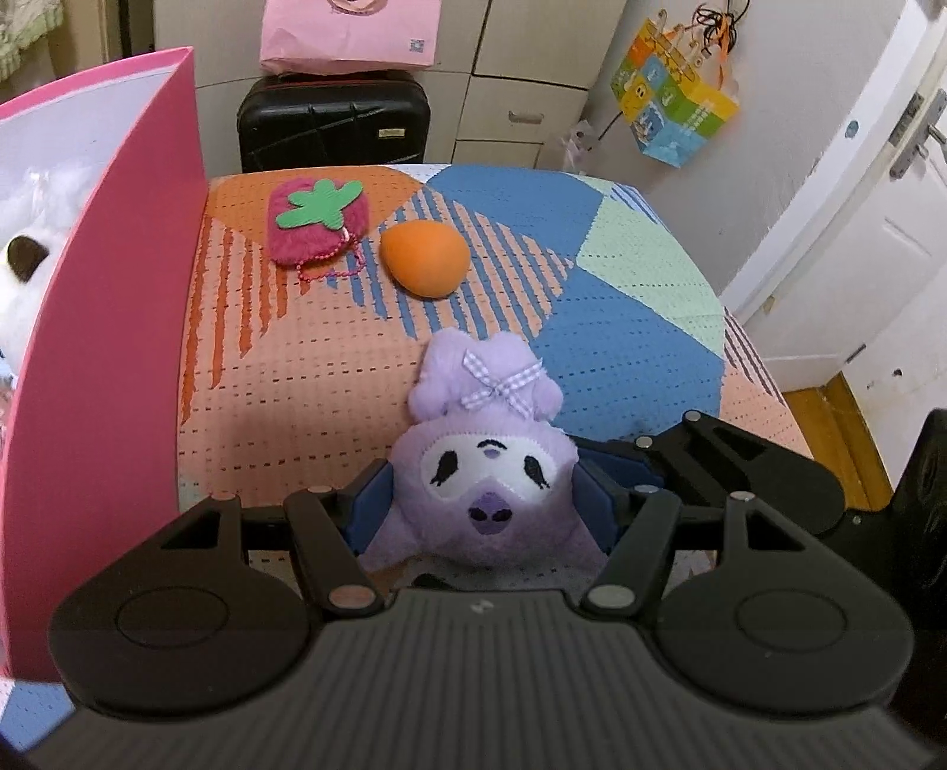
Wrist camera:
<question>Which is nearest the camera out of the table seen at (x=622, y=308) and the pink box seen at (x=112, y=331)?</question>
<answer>the pink box</answer>
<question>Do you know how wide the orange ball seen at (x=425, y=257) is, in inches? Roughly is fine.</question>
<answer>2 in</answer>
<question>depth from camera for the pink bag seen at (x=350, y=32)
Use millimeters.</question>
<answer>581 mm</answer>
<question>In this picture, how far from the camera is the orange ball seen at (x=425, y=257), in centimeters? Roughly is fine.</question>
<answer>22 cm</answer>
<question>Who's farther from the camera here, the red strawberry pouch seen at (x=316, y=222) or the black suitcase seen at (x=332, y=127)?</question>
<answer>the black suitcase</answer>
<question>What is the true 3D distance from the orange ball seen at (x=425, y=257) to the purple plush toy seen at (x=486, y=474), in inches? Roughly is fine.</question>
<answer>5 in</answer>
